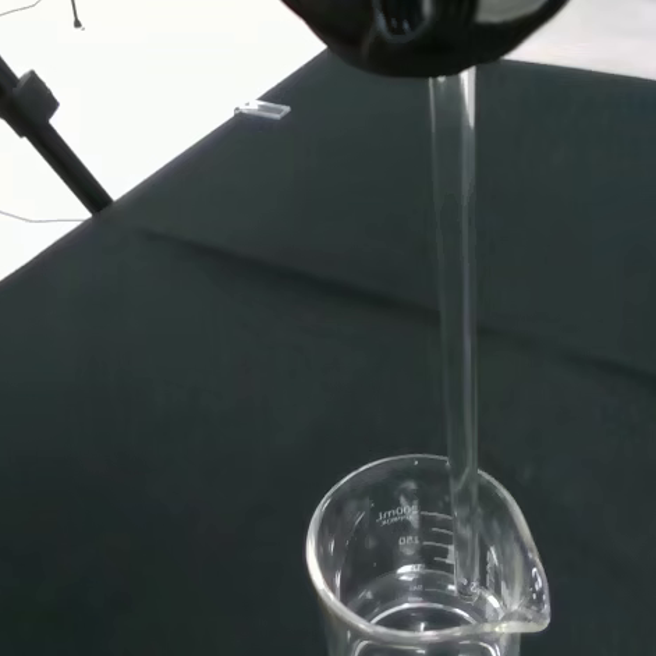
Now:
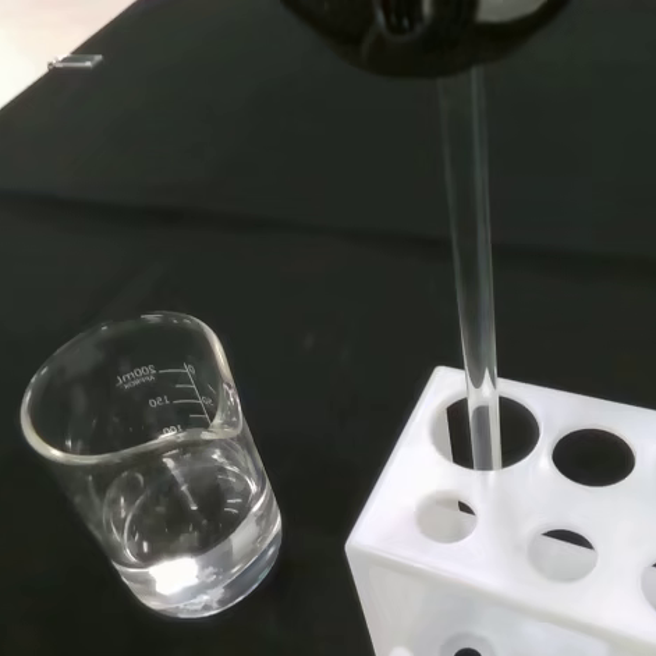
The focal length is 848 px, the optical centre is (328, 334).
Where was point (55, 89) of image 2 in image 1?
[241, 137]
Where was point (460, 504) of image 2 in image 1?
out of view
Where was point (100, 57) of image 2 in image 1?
[288, 109]
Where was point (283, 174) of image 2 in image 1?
[486, 270]
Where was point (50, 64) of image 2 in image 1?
[237, 109]
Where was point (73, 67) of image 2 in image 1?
[259, 116]
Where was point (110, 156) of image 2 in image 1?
[302, 220]
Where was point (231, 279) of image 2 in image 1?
[436, 381]
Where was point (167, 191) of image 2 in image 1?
[363, 269]
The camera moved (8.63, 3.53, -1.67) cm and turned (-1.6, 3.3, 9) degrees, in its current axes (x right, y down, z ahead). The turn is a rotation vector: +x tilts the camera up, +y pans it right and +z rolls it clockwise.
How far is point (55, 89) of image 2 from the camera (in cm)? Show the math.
Same point in image 1: (241, 137)
Lens distortion: small
With the camera's turn undone = (241, 137) rotated by (1.6, -3.3, -9) degrees = (159, 130)
Disparity in x = 159 − 55 = 104 px
Pixels from centre = 159 − 328 = -169 px
Depth = (focal length × move right − pixels from centre × move ahead) ÷ disparity = (848 × 8.63 − (-169) × (-1.67)) ÷ 104 = (7318.24 − 282.23) ÷ 104 = 7036.01 ÷ 104 = 67.7 cm
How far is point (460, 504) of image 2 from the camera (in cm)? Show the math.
Same point in image 1: out of view, so can't triangulate
Depth by eye ≈ 23.8 cm
